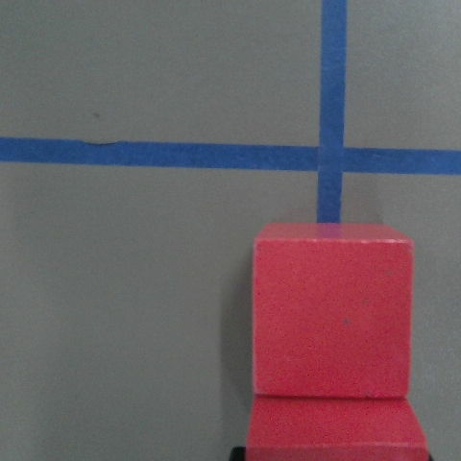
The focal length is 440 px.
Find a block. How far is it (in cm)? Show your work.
Position in the image: (333, 282)
Edges: (254, 309), (410, 311)
Size in the image = √((410 − 254)² + (311 − 309)²) = 156 px
Real size ≈ 4.9 cm
Depth = focal length × real size / size in the image = 440 × 4.9 / 156 = 13.8 cm
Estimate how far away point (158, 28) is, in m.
0.179
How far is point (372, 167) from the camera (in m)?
0.182
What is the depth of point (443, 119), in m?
0.179
